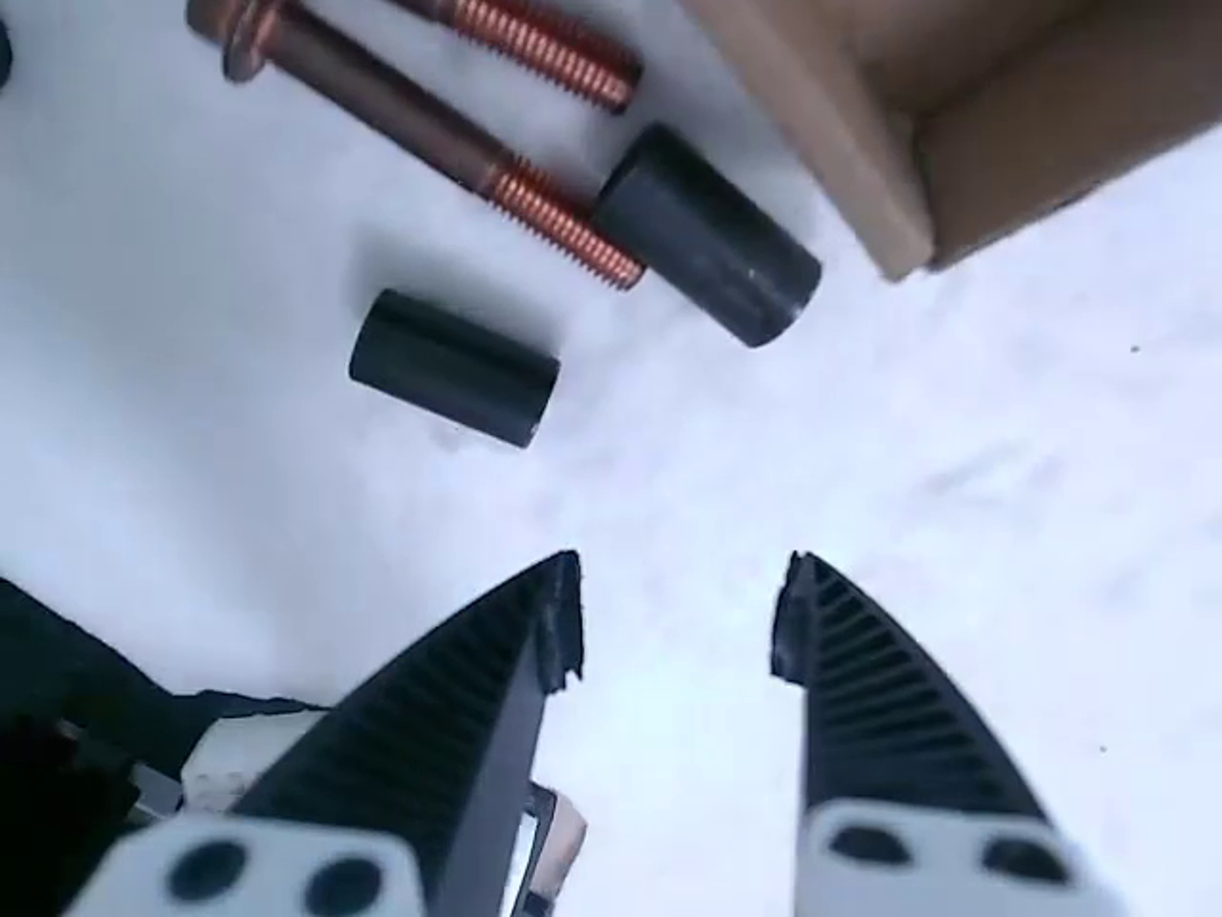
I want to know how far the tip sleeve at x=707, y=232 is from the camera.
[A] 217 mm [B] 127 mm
B

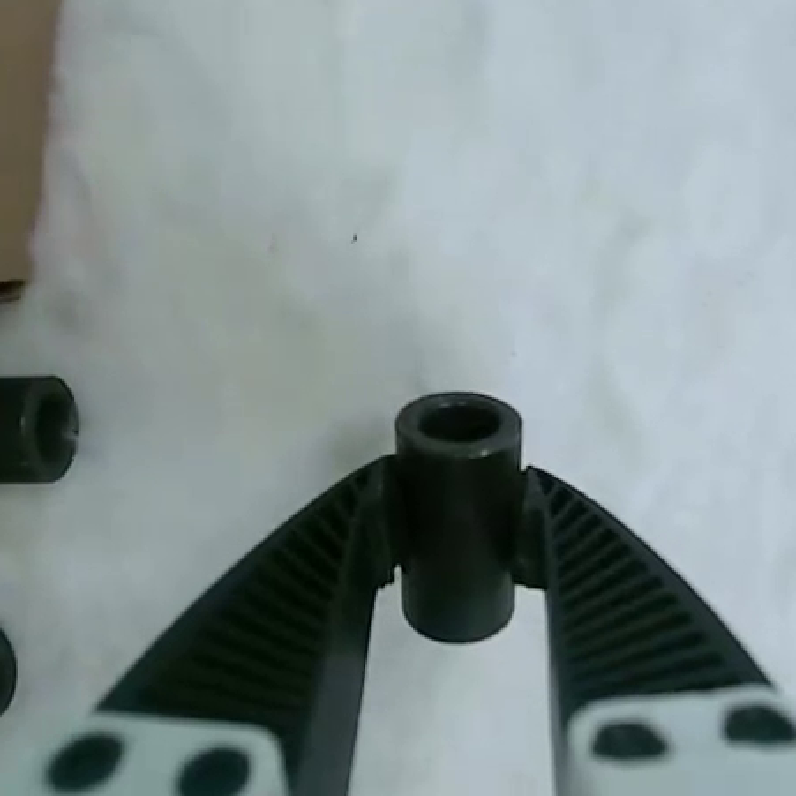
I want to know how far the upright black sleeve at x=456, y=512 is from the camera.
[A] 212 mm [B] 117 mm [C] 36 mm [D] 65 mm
B

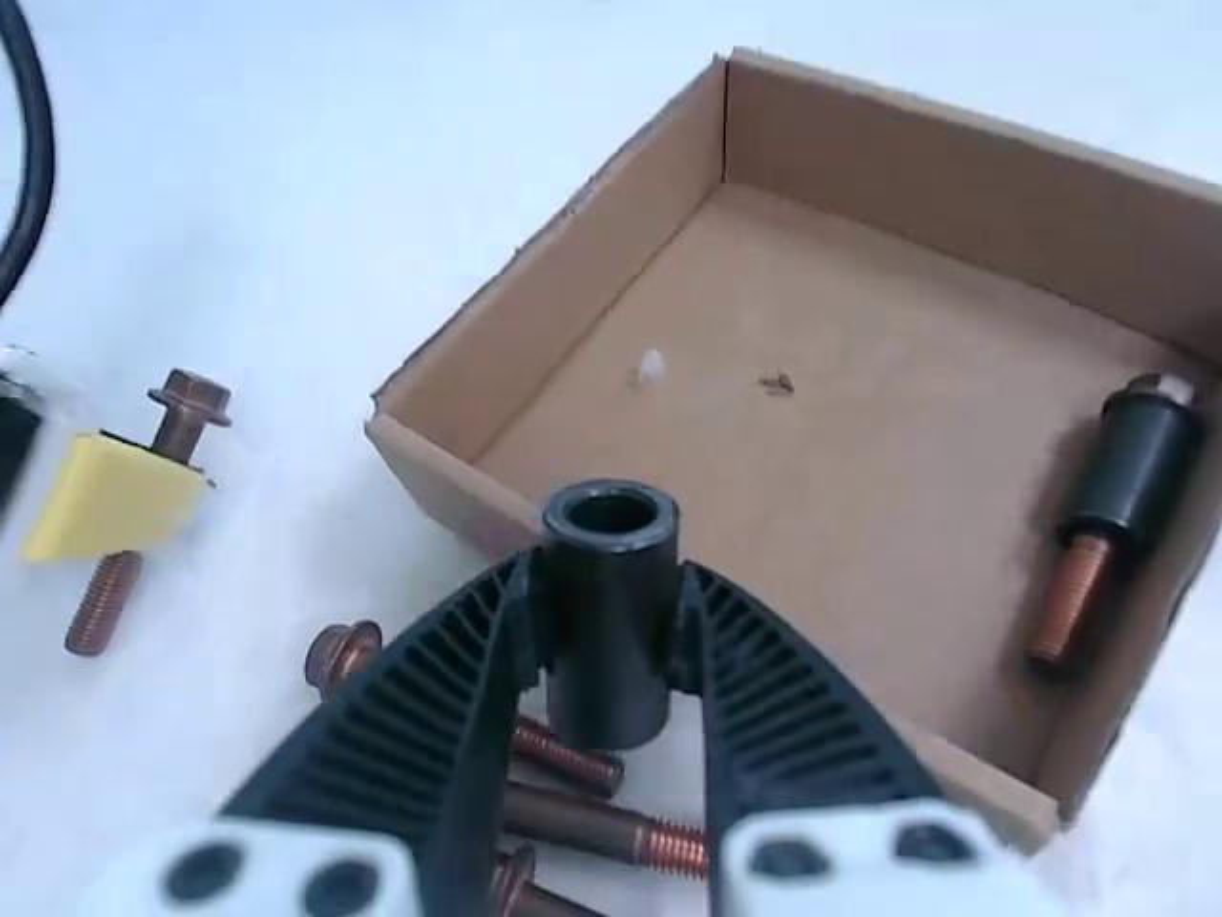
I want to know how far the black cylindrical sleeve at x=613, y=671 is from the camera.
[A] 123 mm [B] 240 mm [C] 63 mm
A

